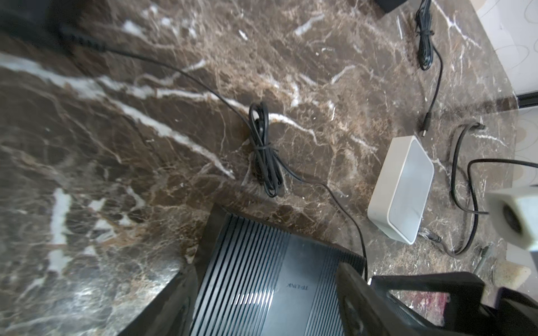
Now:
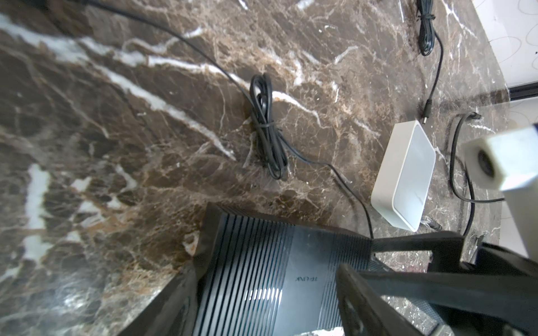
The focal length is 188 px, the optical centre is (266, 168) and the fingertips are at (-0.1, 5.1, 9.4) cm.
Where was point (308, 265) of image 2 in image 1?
[301, 273]
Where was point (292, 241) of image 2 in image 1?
[287, 248]
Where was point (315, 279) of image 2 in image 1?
[305, 288]
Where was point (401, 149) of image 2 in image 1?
[398, 164]
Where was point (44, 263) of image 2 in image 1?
[65, 274]
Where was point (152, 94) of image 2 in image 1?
[160, 122]
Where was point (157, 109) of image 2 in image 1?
[164, 136]
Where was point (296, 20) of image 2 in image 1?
[293, 46]
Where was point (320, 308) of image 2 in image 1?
[309, 317]
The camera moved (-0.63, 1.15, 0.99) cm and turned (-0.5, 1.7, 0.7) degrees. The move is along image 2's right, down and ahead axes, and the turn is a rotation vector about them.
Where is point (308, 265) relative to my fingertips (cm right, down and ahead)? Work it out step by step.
In image 1: (301, 273)
Lens distortion: small
Corrected for the turn = (301, 273) rotated by (0.5, -1.7, -0.7) degrees = (296, 270)
Parallax in x = 296 − 308 = -12 px
Pixels from centre = 296 − 266 = 30 px
Depth = (focal length × move right − pixels from centre × move ahead) ÷ parallax = (188 × (-0.63) − 30 × 0.99) ÷ (-12) = (-118.44 − 29.7) ÷ (-12) = -148.14 ÷ (-12) = 12.3 cm
Right of the camera ≈ 2.8 cm
Down from the camera ≈ 6.0 cm
From the fingertips = (right, down, depth) − fingertips = (2.8, 6.0, 12.3) − (-0.1, 5.1, 9.4) = (2.9, 0.9, 2.9) cm
Is that point where the fingertips would close? no
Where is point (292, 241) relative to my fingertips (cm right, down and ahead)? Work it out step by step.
In image 1: (287, 248)
Lens distortion: small, but non-square pixels can throw off triangulation
Depth ≈ 11.8 cm
Right of the camera ≈ 1.7 cm
Down from the camera ≈ 4.3 cm
From the fingertips = (right, down, depth) − fingertips = (1.7, 4.3, 11.8) − (-0.1, 5.1, 9.4) = (1.8, -0.8, 2.4) cm
Is that point where the fingertips would close? no
